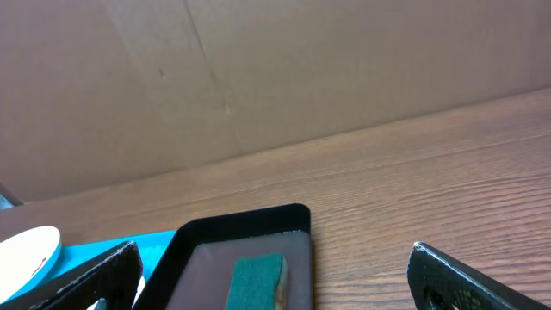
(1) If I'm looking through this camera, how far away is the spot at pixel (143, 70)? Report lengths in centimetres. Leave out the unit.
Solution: 58.4
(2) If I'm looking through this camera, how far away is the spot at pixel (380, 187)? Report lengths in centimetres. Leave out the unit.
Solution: 40.8
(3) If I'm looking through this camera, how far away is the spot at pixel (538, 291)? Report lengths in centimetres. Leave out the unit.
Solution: 22.9
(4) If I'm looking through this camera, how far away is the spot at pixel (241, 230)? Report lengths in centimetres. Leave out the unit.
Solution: 38.4
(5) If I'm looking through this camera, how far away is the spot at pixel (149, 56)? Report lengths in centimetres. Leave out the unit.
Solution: 56.9
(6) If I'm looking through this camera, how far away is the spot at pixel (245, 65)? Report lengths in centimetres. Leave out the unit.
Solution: 56.5
